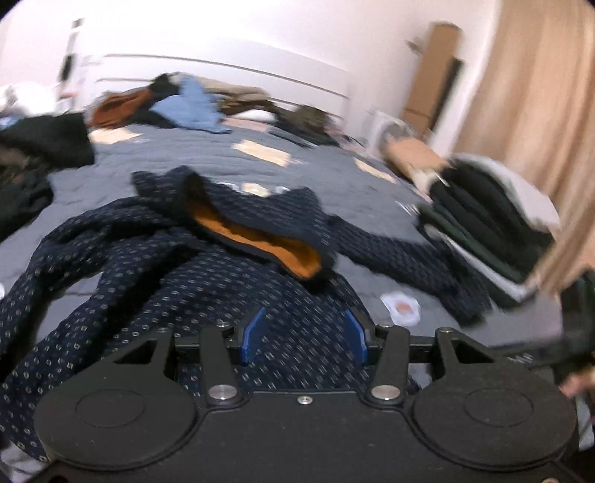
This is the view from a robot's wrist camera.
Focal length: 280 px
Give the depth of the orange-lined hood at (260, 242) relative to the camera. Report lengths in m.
0.367 meters.
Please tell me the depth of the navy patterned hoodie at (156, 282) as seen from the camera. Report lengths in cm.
26.5 centimeters.
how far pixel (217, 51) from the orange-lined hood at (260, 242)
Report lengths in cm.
166.6 centimeters.
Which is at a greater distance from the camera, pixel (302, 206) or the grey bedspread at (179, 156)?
The grey bedspread at (179, 156).
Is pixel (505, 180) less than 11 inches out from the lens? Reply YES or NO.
NO.
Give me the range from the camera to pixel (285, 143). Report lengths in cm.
115.6 centimeters.
